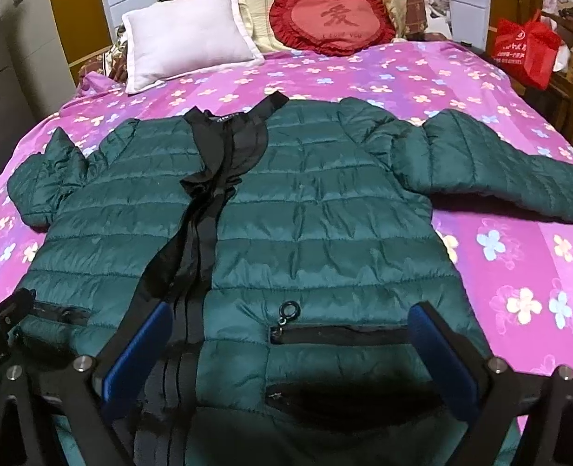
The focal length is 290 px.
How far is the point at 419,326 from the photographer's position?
0.10 metres

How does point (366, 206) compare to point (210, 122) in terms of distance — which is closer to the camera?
point (366, 206)

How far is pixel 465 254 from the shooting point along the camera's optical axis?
23.3cm

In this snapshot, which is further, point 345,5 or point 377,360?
point 345,5

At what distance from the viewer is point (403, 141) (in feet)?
0.89

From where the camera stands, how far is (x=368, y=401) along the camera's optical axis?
0.465 feet

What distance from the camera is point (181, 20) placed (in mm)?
649

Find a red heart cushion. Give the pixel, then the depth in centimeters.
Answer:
(330,19), 77.1 centimeters

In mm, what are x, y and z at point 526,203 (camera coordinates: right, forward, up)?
(262, 228, 28)

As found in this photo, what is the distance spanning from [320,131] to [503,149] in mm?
258

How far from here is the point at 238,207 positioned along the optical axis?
26.4 cm

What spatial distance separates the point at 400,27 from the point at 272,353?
1.09m

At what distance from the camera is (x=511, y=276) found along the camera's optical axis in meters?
0.21

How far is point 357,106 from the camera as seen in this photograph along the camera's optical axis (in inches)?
14.48

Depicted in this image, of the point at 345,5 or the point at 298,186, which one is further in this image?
the point at 345,5

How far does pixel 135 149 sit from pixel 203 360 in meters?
0.33

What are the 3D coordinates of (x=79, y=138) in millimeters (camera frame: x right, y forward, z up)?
(-493, 517, 218)

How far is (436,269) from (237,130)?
0.30 metres
